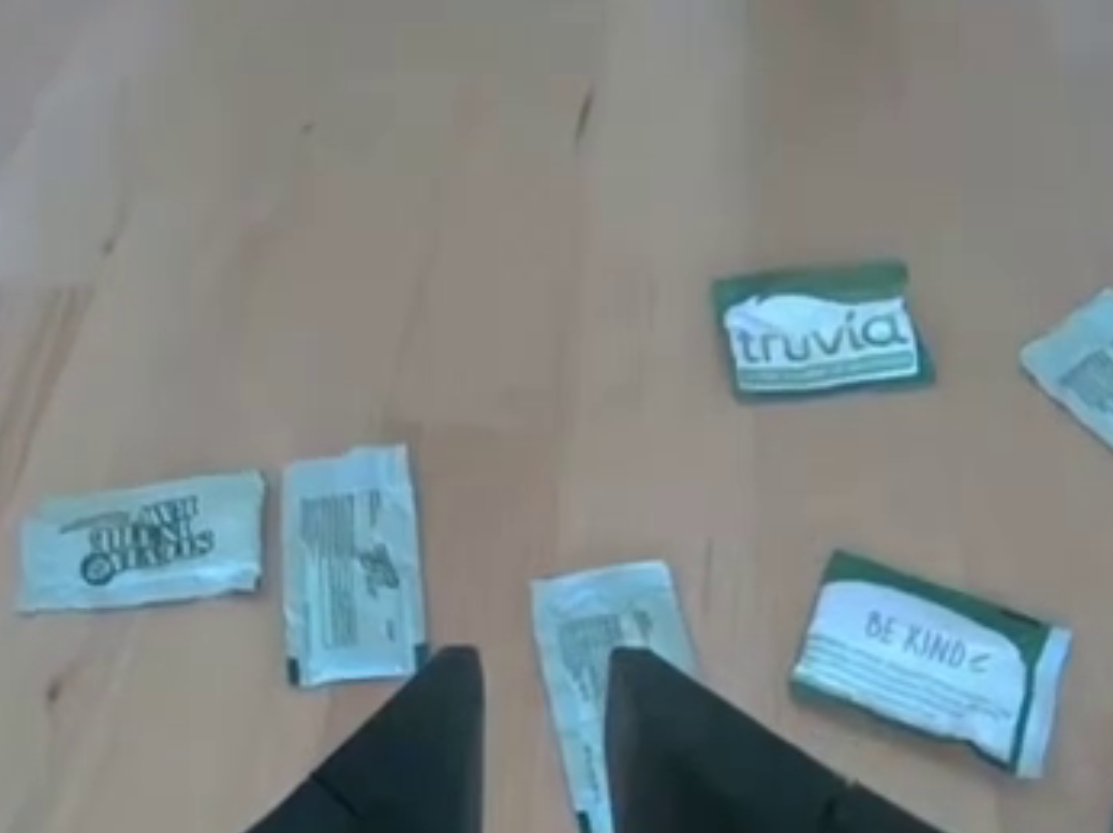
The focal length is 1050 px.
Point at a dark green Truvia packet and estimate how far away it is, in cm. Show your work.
Position in the image: (815, 323)
Edges: (724, 341), (912, 320)
Span in the image = √((912 − 724)² + (341 − 320)²) = 189 px
Real span ≈ 4.8 cm
Distance from the camera = focal length × real span / span in the image = 1050 × 4.8 / 189 = 26.7 cm
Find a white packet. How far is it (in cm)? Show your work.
Position in the image: (352, 503)
Edges: (283, 571), (421, 560)
Span in the image = √((421 − 283)² + (571 − 560)²) = 138 px
Real span ≈ 3.3 cm
Distance from the camera = focal length × real span / span in the image = 1050 × 3.3 / 138 = 25.1 cm
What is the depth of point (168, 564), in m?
0.255
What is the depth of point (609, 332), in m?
0.284
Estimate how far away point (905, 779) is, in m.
0.216
